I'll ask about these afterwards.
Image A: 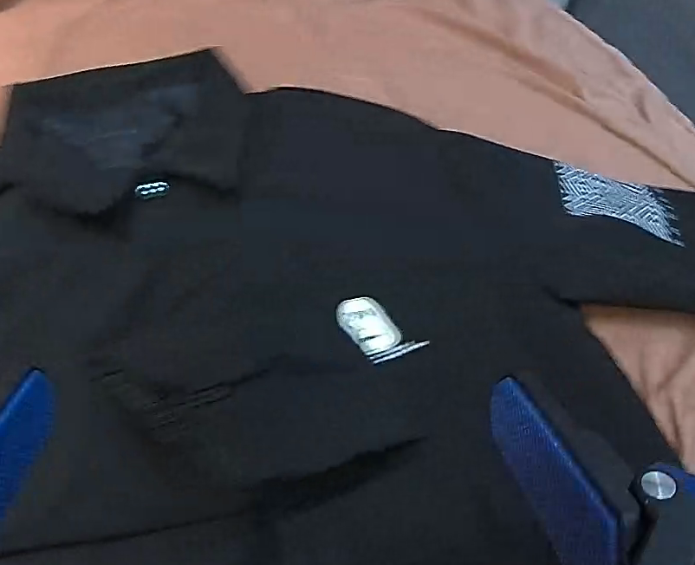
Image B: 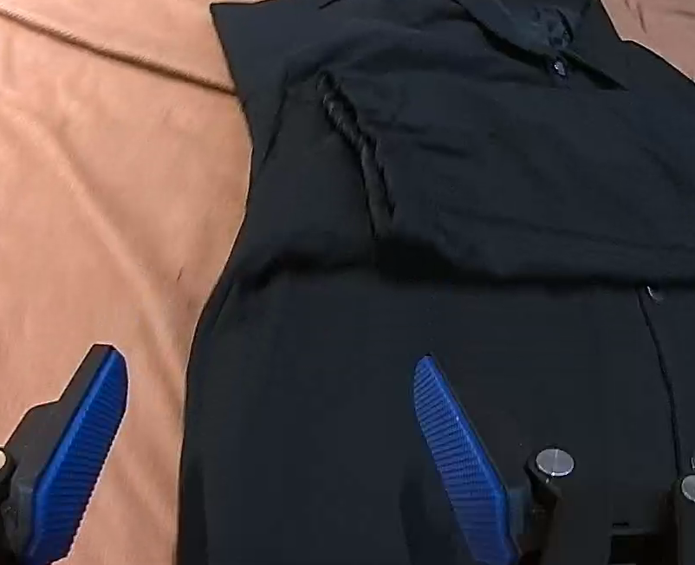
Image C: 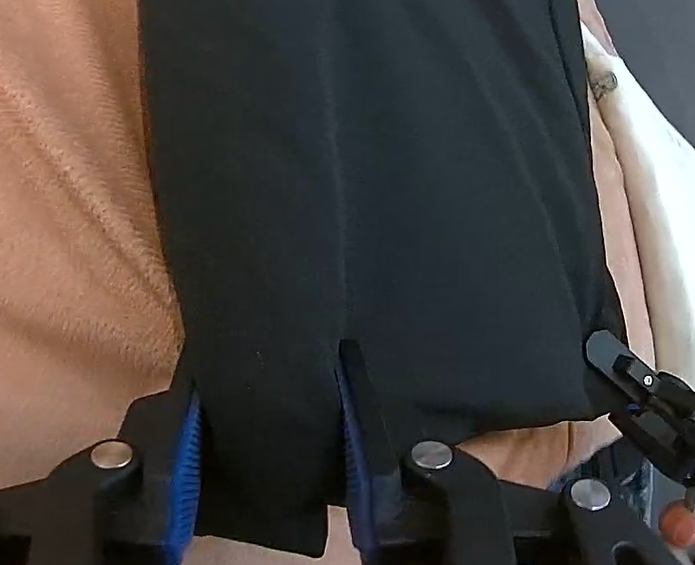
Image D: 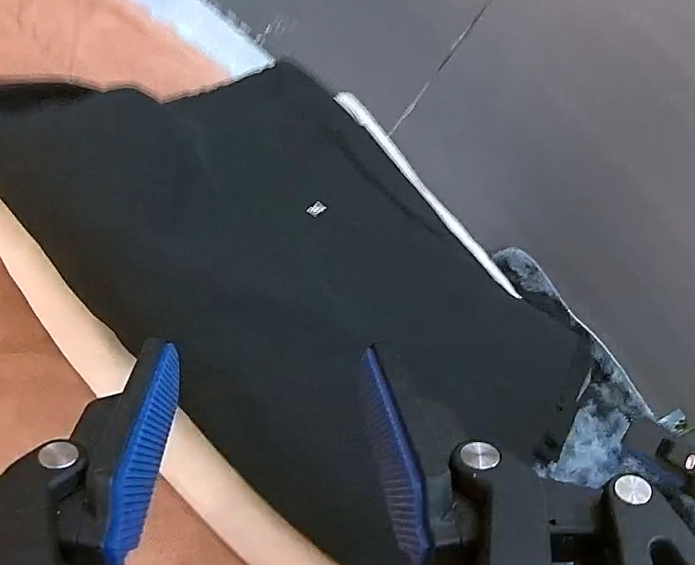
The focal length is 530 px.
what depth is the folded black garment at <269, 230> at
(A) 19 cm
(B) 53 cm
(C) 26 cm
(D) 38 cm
C

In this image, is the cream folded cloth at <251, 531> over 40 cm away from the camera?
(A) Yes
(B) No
B

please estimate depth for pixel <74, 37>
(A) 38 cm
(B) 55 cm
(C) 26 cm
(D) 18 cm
A

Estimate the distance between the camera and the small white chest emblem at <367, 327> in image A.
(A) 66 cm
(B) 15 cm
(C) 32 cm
C

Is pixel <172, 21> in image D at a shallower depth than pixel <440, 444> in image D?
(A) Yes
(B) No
B

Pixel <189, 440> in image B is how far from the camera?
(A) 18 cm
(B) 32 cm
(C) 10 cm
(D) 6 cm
A

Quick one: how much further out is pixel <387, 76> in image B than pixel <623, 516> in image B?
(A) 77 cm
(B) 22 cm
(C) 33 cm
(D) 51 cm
B

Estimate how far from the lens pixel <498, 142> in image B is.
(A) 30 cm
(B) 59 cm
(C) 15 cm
A

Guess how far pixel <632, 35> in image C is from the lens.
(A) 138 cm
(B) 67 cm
A

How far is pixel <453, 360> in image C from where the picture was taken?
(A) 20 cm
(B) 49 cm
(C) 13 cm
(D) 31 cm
A

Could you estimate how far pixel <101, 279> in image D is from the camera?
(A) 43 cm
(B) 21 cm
B

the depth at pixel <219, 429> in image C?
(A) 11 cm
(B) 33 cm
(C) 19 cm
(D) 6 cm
A

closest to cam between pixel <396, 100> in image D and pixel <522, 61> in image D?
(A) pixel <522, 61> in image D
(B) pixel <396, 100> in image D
A

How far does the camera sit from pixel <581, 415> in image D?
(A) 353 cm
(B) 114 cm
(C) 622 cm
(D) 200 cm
B

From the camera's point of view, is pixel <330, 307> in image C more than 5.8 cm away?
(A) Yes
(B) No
A

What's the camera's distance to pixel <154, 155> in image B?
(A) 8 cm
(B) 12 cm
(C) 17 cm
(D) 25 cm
D

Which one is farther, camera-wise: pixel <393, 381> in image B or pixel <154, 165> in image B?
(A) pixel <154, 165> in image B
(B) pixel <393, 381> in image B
A

